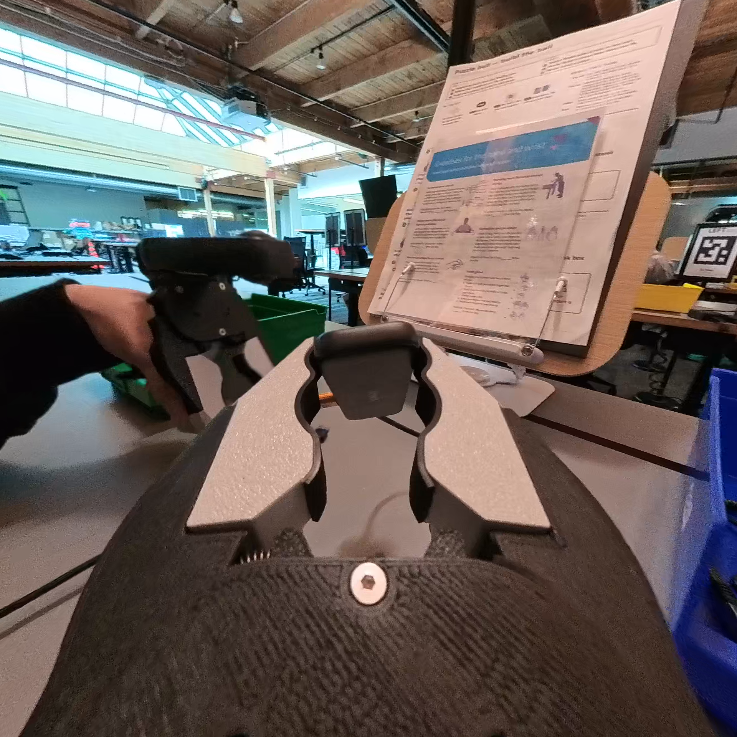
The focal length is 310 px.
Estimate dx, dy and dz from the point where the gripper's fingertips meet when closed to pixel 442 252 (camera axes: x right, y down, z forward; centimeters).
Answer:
(10.3, -14.9, 28.2)

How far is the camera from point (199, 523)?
0.062 m

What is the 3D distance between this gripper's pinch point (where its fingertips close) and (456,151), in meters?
0.453

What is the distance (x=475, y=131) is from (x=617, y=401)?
0.451 m

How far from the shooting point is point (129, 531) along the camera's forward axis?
0.198 feet

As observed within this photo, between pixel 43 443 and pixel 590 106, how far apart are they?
722mm

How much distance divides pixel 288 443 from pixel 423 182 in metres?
0.511

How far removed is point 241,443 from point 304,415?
2.5cm

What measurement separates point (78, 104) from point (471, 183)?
7.270 meters

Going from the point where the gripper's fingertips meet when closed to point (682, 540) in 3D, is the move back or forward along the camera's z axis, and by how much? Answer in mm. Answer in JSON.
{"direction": "forward", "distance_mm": 61}

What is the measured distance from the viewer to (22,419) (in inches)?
9.77

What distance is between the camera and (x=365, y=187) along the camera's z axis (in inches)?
76.96

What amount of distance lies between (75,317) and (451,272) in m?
0.395

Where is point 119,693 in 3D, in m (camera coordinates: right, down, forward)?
(-0.032, 0.041, 0.039)

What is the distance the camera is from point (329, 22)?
132.51 inches

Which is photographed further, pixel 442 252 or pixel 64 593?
pixel 442 252

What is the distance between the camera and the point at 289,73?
16.248 feet

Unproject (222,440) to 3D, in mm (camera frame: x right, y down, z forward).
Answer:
(-38, 19, 80)

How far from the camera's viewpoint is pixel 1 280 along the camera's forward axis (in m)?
1.171

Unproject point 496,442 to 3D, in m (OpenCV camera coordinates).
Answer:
(0.033, 0.019, 0.080)

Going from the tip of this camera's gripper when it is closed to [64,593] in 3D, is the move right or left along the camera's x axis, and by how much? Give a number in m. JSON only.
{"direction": "left", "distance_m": 0.184}

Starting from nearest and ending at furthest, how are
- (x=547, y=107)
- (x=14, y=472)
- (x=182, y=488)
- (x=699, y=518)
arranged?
(x=182, y=488)
(x=699, y=518)
(x=14, y=472)
(x=547, y=107)

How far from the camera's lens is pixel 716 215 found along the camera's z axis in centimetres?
288.3

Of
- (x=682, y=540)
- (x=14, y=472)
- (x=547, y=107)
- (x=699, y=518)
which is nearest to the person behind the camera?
(x=699, y=518)

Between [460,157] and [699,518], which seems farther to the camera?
[460,157]

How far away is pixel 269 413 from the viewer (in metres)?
0.089
